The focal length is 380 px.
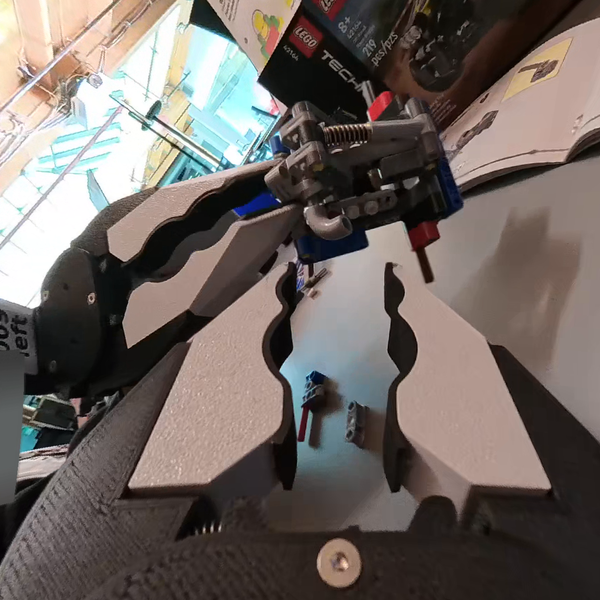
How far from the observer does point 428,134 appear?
13.6 cm

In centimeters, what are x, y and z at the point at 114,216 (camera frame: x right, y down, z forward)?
(-9.2, -4.3, 20.4)

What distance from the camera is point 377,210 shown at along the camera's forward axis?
0.15 metres

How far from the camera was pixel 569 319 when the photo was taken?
4.94 inches

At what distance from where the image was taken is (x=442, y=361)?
0.08 metres

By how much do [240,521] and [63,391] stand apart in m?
0.18

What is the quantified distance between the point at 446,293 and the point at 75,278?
0.629 feet

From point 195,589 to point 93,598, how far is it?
1.2cm

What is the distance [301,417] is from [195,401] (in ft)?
0.64

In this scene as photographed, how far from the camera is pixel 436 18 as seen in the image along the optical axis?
0.811ft

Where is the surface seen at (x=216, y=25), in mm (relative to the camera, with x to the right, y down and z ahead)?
(-381, -1330, 1886)

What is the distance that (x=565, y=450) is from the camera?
0.207 feet

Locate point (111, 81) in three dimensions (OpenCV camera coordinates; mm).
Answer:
(-2309, -2762, 5069)

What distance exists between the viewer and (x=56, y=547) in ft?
0.19

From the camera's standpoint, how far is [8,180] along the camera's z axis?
485.9 centimetres

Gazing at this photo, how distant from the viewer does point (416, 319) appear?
0.10 metres

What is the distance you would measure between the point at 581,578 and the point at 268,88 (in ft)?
1.14
